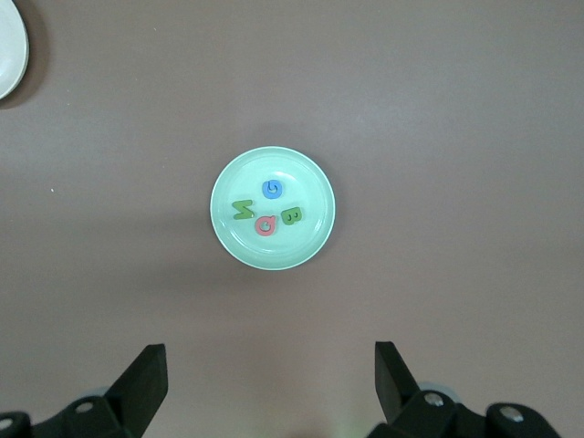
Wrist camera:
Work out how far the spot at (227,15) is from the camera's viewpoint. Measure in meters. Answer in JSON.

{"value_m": 0.539}

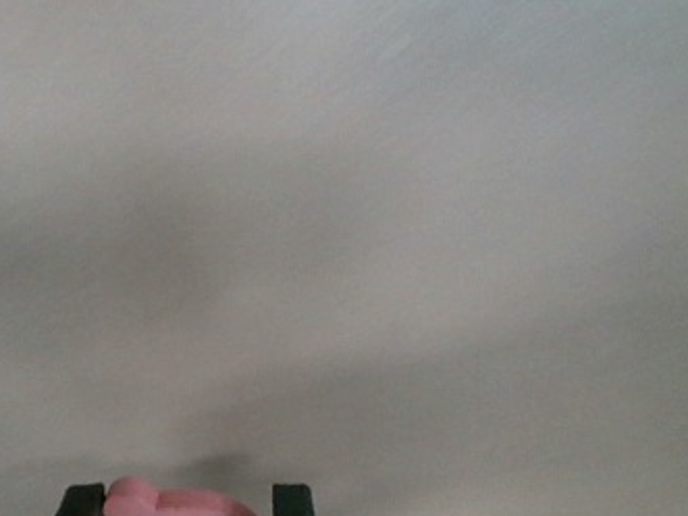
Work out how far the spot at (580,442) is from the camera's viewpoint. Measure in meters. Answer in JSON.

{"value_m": 0.196}

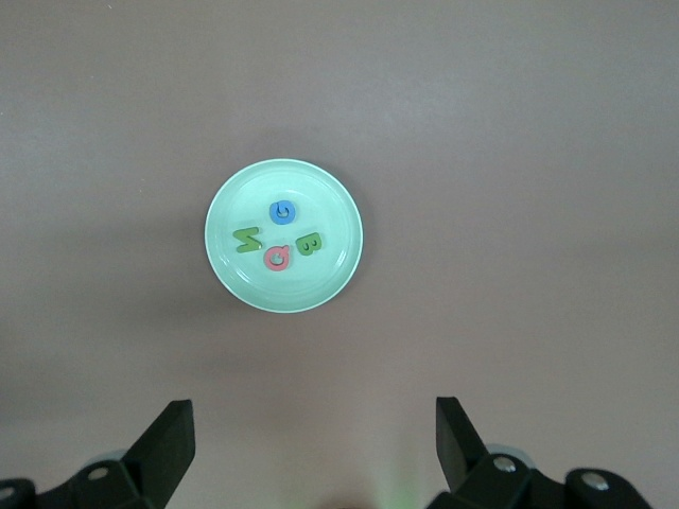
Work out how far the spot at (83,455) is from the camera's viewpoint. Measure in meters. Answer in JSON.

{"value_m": 0.612}

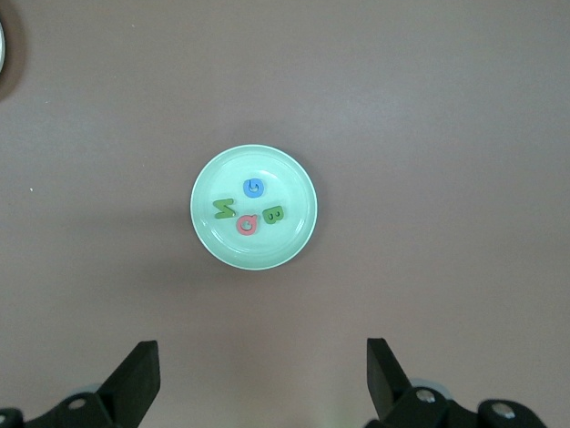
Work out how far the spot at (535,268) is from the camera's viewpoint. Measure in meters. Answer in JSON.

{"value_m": 0.583}

